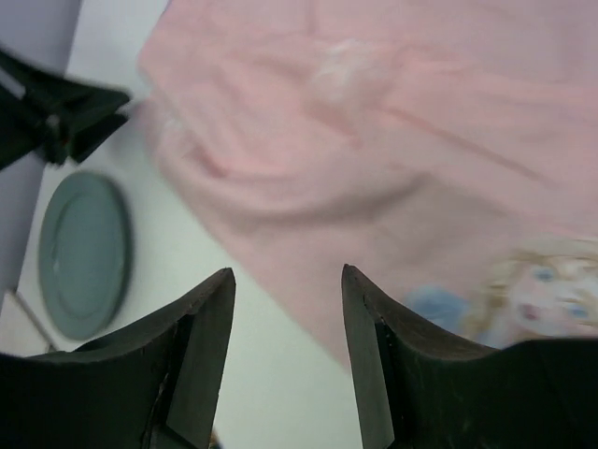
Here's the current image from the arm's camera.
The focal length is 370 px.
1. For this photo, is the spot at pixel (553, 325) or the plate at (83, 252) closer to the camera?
the spot at pixel (553, 325)
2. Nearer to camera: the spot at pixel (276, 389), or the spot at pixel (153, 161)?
the spot at pixel (276, 389)
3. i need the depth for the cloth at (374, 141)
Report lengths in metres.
0.264m
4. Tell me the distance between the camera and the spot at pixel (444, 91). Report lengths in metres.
0.238m
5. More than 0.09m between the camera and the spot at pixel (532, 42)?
yes
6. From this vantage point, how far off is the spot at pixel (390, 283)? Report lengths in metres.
0.252m
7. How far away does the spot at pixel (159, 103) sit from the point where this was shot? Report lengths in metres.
0.419m
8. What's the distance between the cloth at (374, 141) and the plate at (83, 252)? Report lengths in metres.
0.418m
